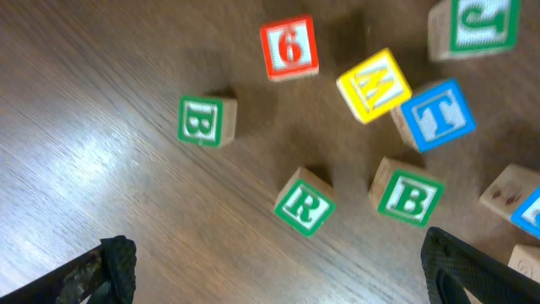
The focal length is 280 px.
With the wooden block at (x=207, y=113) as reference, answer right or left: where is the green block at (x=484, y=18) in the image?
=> right
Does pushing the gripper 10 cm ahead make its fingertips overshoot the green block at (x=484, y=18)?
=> yes
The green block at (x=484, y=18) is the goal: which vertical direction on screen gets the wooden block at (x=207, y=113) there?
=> up
